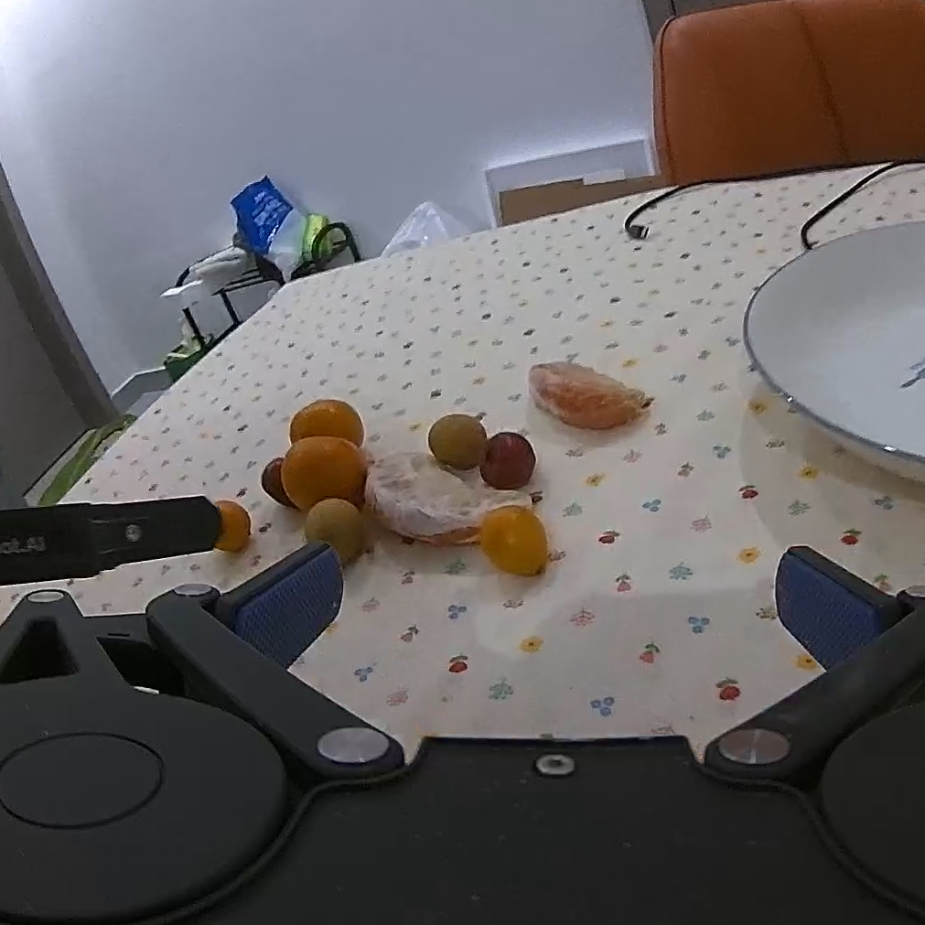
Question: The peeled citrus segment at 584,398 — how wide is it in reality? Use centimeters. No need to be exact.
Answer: 3 centimeters

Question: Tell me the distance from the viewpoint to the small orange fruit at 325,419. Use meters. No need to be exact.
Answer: 0.32 meters

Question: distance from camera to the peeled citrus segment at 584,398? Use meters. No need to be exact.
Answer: 0.30 meters

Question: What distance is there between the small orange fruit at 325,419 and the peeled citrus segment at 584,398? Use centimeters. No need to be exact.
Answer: 12 centimeters

